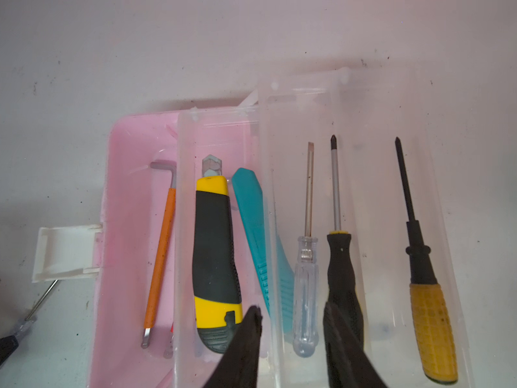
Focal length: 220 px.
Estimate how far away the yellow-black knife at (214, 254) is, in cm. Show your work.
Real size ≈ 3.5 cm
Opposite edges: (192, 256), (234, 253)
Apparent size = √((234 - 192)² + (256 - 253)²) = 42 px
Depth = focal length · real size / apparent size = 220 · 3.5 / 42 = 18.3 cm
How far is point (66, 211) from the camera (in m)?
0.30
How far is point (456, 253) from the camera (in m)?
0.28
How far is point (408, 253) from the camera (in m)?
0.16
